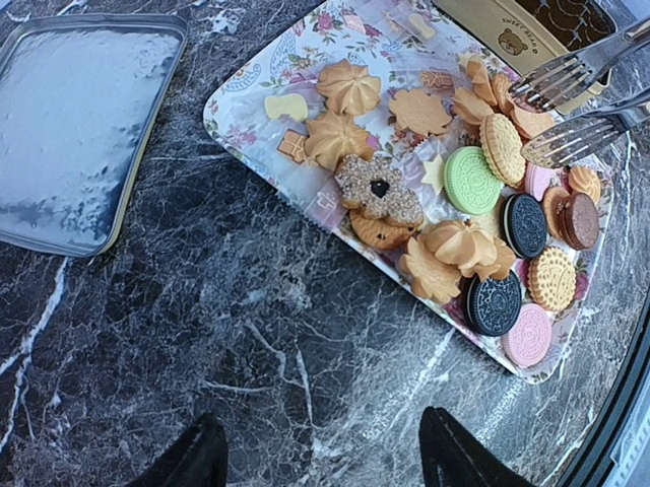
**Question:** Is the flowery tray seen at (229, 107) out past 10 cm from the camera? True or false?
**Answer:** True.

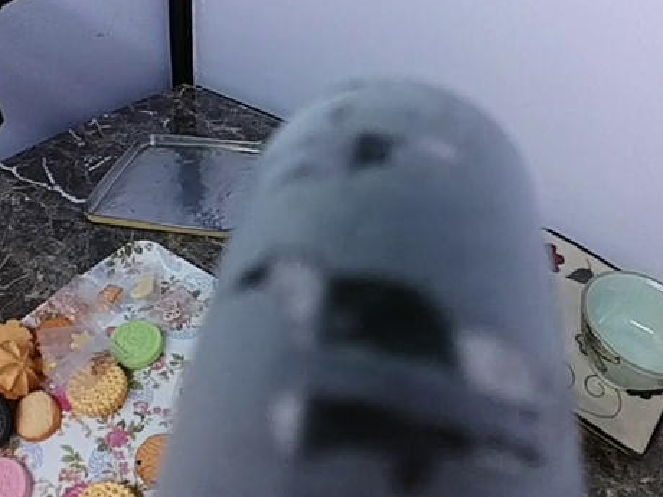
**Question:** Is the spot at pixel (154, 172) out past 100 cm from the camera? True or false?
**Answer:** False.

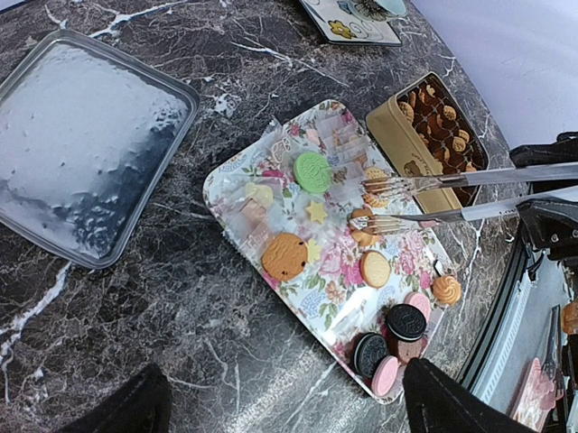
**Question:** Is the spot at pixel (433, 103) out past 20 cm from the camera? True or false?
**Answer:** True.

